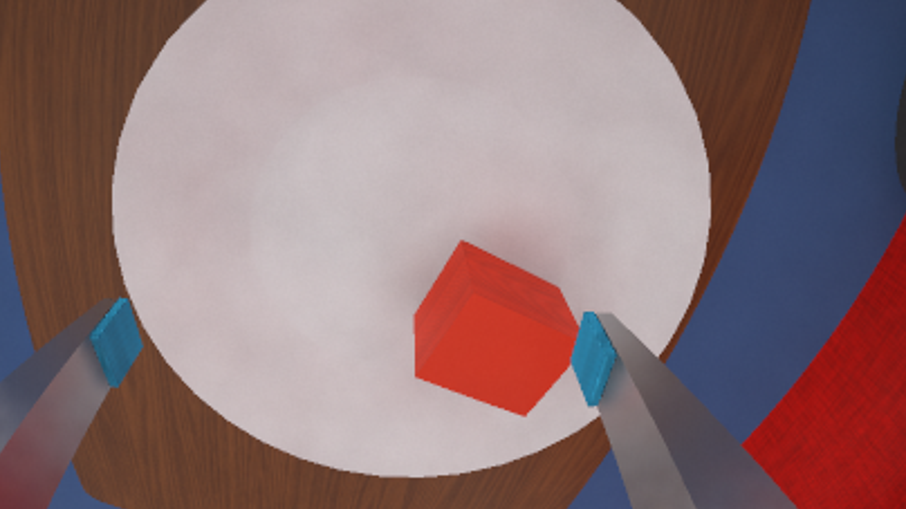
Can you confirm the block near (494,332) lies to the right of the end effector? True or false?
true

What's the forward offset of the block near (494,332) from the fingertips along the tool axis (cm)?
2.7 cm

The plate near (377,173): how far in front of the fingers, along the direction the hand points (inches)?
2.5 in

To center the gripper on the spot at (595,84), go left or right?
right

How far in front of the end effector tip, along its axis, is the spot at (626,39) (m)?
0.045 m

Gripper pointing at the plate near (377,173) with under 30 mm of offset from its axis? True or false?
true

